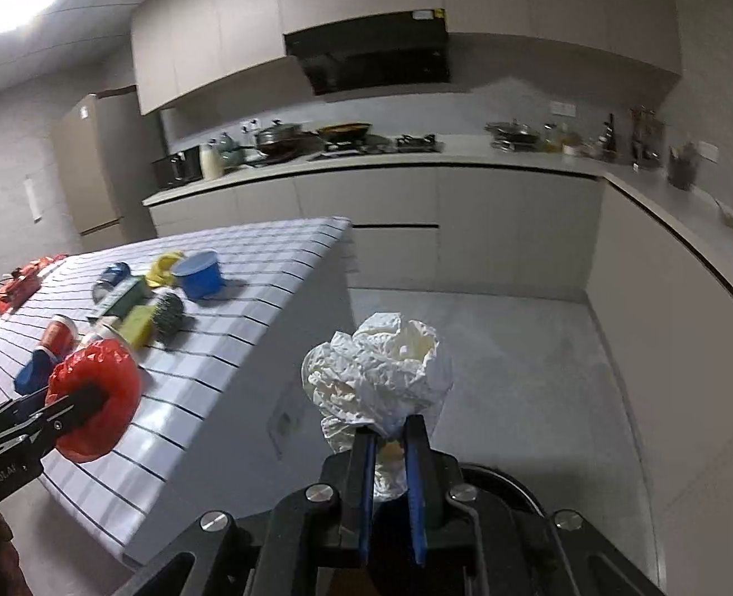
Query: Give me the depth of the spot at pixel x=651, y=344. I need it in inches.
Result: 36.3 in.
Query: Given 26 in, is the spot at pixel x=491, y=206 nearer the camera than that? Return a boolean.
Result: False
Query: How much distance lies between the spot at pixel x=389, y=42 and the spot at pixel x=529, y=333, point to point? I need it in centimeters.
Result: 175.0 cm.
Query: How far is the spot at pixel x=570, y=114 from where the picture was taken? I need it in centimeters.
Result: 161.3 cm.
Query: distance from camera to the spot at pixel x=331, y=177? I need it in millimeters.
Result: 1733 mm.
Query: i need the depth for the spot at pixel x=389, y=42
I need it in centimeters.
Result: 151.6 cm.
